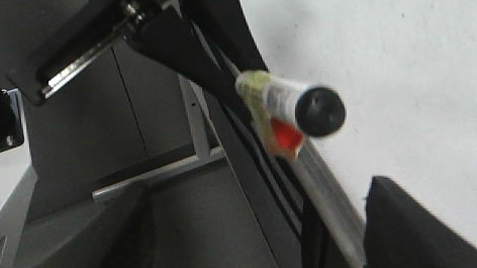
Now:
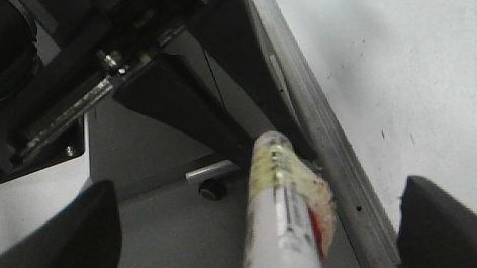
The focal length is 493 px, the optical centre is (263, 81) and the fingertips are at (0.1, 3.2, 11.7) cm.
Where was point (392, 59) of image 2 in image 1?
[319, 37]
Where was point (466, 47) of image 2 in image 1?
[374, 22]
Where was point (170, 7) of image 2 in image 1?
out of view
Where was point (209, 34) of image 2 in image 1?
out of view
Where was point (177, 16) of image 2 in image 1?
out of view
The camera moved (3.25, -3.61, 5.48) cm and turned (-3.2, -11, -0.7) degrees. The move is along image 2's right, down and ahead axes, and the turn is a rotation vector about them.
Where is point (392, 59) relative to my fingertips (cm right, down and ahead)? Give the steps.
Same point in image 1: (319, 37)
Lens distortion: small
With the camera's turn undone = (319, 37) rotated by (3.2, 11, 0.7) degrees = (420, 8)
Disparity in y = 8 - 59 = -51 px
Pixels from centre = 8 - 81 = -73 px
Depth = (focal length * move down - pixels from centre * move ahead) / disparity = (493 * (-3.61) - (-73) * 5.48) / (-51) = (-1779.73 - (-400.04)) / (-51) = -1379.69 / (-51) = 27.1 cm
Right of the camera = (x - centre x) * depth / focal length = (392 - 263) * 27.1 / 493 = 7.1 cm
Down from the camera = (y - centre y) * depth / focal length = (59 - 81) * 27.1 / 493 = -1.2 cm
From the fingertips = (right, down, depth) - fingertips = (7.1, -1.2, 27.1) - (0.1, 3.2, 11.7) = (7.0, -4.4, 15.4) cm
Between the fingers? no
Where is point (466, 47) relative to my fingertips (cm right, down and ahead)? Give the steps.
Same point in image 1: (374, 22)
Lens distortion: small
With the camera's turn undone = (374, 22) rotated by (3.2, 11, 0.7) degrees = (482, -9)
Disparity in y = -9 - 47 = -56 px
Pixels from centre = -9 - 81 = -90 px
Depth = (focal length * move down - pixels from centre * move ahead) / disparity = (493 * (-3.61) - (-90) * 5.48) / (-56) = (-1779.73 - (-493.2)) / (-56) = -1286.53 / (-56) = 23.0 cm
Right of the camera = (x - centre x) * depth / focal length = (466 - 263) * 23.0 / 493 = 9.5 cm
Down from the camera = (y - centre y) * depth / focal length = (47 - 81) * 23.0 / 493 = -1.6 cm
From the fingertips = (right, down, depth) - fingertips = (9.5, -1.6, 23.0) - (0.1, 3.2, 11.7) = (9.4, -4.8, 11.3) cm
Between the fingers? no
